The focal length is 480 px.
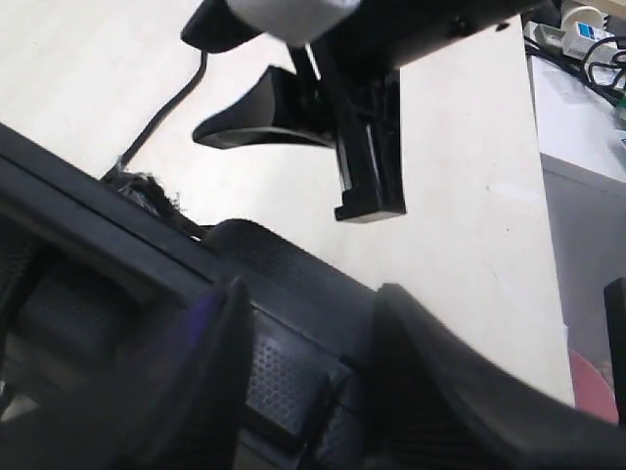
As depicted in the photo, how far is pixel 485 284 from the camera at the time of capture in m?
0.386

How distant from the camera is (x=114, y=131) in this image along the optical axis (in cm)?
39.3

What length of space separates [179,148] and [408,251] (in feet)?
0.676

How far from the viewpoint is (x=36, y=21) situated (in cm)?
44.0

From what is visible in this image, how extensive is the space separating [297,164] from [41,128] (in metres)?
0.203

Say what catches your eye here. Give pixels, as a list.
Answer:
- frayed tuft [148, 191]

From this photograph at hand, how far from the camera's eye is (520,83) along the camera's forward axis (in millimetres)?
541

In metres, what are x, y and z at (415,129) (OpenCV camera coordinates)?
(0.101, -0.081, 0.467)

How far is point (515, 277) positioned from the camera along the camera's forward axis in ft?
1.298

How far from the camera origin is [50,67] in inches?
16.34

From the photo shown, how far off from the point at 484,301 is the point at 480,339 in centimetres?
3.3

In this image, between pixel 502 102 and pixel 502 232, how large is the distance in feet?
0.561

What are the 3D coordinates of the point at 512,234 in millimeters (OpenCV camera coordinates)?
(174, 18, 420)

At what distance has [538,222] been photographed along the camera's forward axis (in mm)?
433

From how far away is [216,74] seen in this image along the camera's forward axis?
454mm
